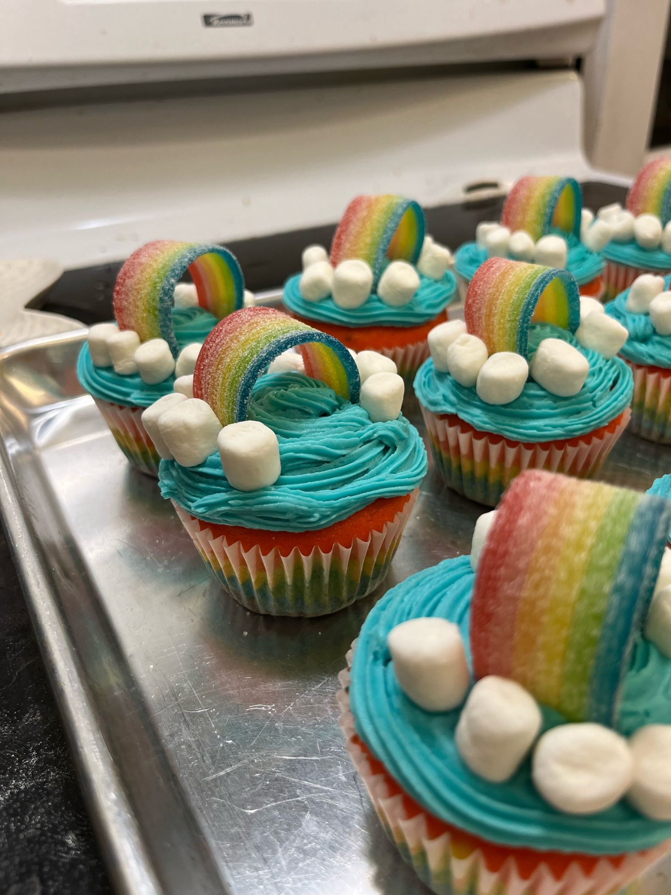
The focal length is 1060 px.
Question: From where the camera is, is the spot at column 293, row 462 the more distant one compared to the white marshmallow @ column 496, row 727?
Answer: Yes.

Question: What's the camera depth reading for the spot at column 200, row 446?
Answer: 27.9 centimeters.

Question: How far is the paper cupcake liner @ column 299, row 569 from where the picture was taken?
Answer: 29.0 centimeters.

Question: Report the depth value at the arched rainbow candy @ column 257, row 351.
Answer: 27.8 centimeters.

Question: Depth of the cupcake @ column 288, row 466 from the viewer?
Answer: 28.3 centimeters.

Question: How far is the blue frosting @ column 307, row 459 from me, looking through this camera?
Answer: 28.4 centimeters.

